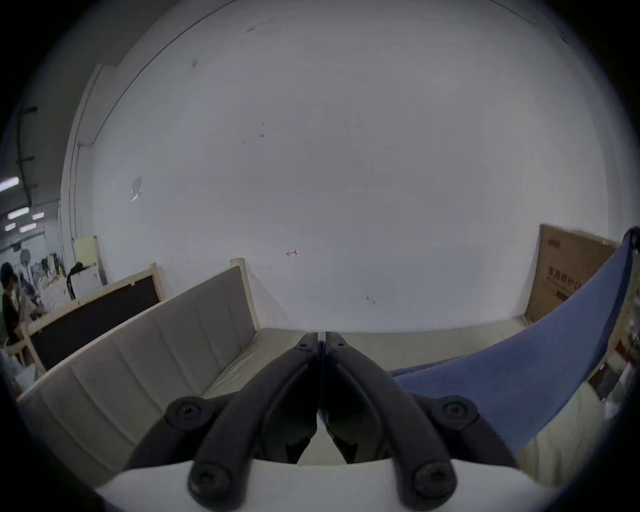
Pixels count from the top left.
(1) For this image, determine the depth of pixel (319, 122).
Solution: 64.8 centimetres
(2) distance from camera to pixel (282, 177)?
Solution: 74.3 centimetres
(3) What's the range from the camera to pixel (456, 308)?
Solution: 69.9 centimetres
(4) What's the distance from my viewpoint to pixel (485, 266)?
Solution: 62.7 centimetres
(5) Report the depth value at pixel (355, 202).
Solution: 70.4 centimetres
